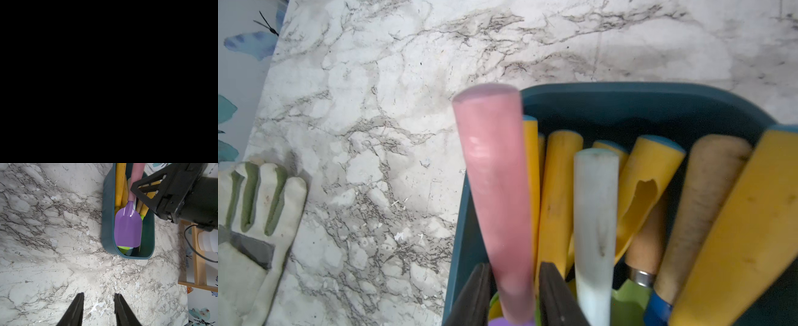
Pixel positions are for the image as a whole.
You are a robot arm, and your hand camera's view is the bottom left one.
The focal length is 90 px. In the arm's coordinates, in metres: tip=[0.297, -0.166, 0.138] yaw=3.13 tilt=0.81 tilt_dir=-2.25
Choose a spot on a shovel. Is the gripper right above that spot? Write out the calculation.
Shovel: at (128, 229)
Spot straight below the gripper: (67, 278)
Offset right in the picture: about 0.115 m
Offset up in the picture: about 0.102 m
Picture right, in the arm's axes = (cos(yaw), sin(yaw)) = (cos(3.13), sin(3.13)) = (-1.000, 0.012)
Picture up, in the arm's axes = (-sin(yaw), cos(yaw)) = (-0.012, -1.000)
Move = offset right * picture right + offset up * picture up = 0.115 * (-1.000, 0.012) + 0.102 * (-0.012, -1.000) = (-0.116, -0.101) m
Goal = tip + move = (0.297, -0.166) + (-0.116, -0.101) = (0.181, -0.267) m
Length of the move = sqrt((-0.116)^2 + (-0.101)^2) = 0.154 m
Lined up (within 0.02 m)? 0.154 >= 0.02, so no
